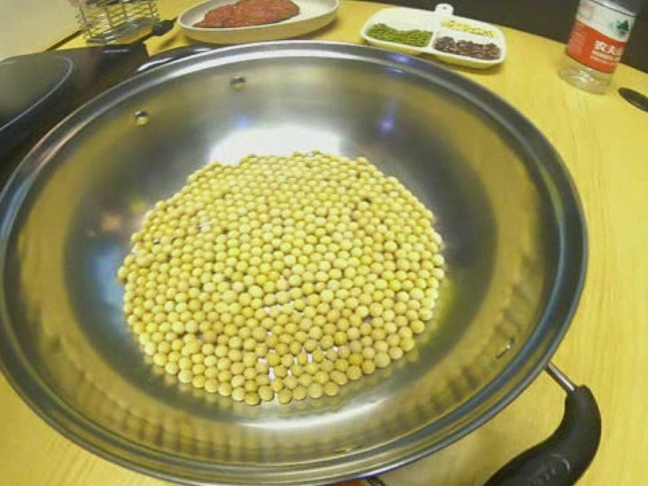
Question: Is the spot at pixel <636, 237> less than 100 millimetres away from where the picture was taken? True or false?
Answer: False

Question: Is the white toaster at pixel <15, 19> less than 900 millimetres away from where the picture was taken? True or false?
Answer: True

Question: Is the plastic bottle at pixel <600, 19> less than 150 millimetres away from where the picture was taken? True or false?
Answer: False

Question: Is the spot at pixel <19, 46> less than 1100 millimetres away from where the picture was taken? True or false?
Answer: True

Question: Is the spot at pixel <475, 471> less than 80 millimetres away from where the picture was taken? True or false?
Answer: False

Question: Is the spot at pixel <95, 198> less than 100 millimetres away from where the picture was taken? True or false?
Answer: False

